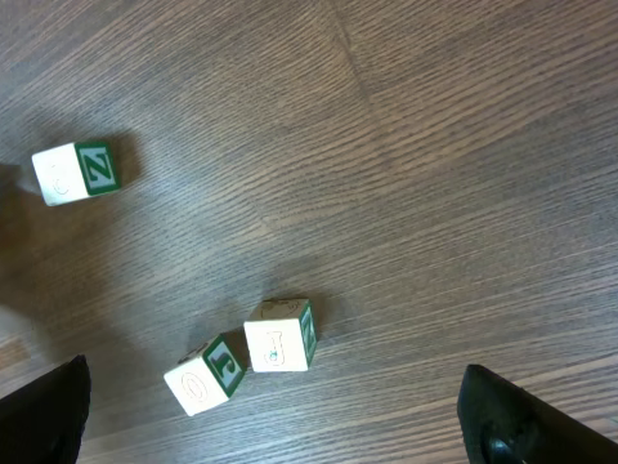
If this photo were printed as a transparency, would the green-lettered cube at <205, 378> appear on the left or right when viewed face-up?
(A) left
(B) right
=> (A) left
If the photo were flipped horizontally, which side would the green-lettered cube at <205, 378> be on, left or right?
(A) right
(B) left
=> (A) right
